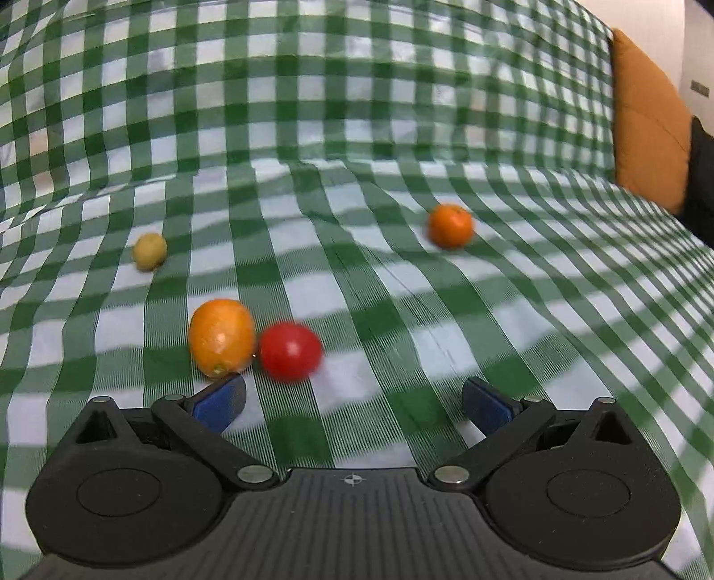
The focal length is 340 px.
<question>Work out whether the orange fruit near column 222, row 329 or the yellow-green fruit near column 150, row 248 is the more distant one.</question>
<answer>yellow-green fruit</answer>
